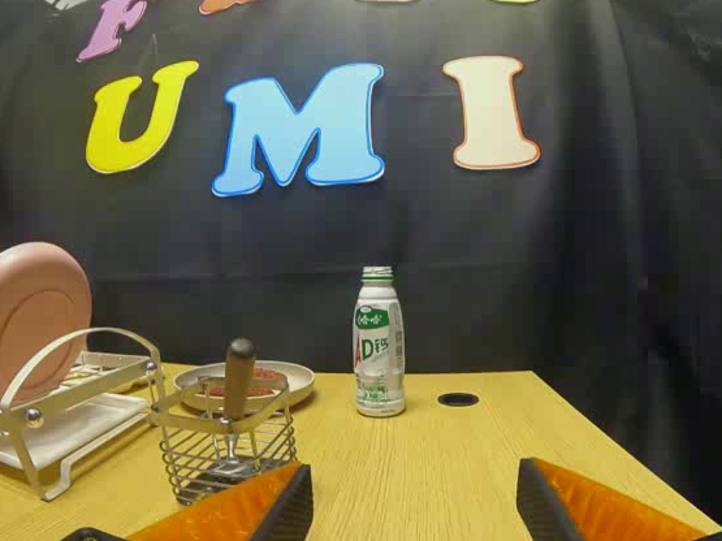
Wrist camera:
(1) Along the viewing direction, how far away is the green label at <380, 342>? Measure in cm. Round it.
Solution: 49 cm.
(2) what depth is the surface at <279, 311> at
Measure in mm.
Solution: 781 mm.
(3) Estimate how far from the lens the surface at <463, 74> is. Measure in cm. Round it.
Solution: 77 cm.
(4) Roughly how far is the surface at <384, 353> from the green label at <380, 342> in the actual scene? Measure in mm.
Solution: 15 mm.
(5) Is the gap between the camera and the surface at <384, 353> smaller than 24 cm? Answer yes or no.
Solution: No.
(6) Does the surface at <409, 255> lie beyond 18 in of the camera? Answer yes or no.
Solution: Yes.
